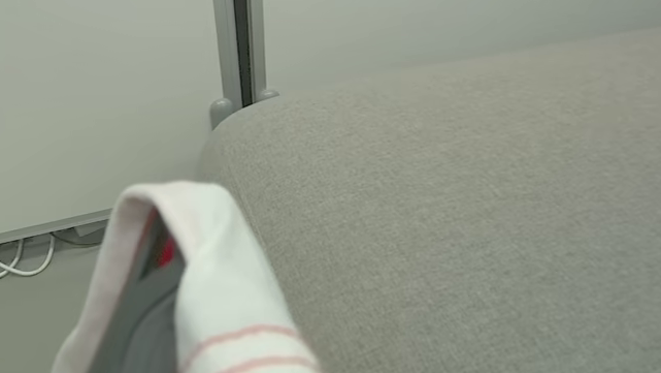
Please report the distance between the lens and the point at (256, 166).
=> 431 mm
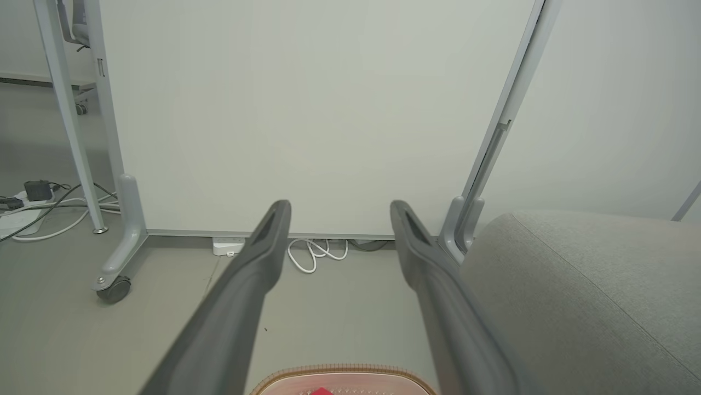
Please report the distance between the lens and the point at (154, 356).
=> 520 mm
